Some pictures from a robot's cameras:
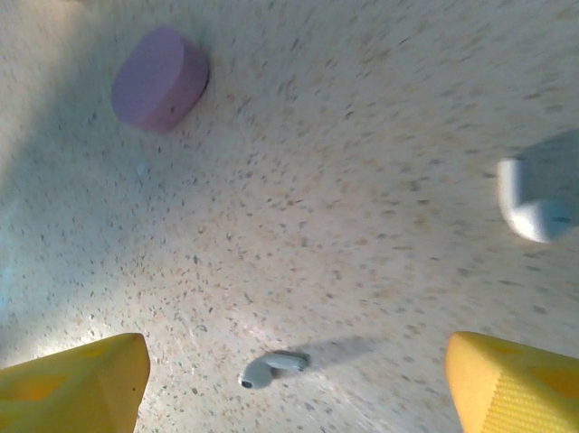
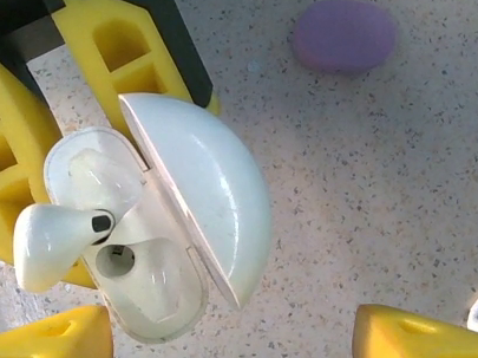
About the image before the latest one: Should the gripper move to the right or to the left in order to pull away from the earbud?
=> left
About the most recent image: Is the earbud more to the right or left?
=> left
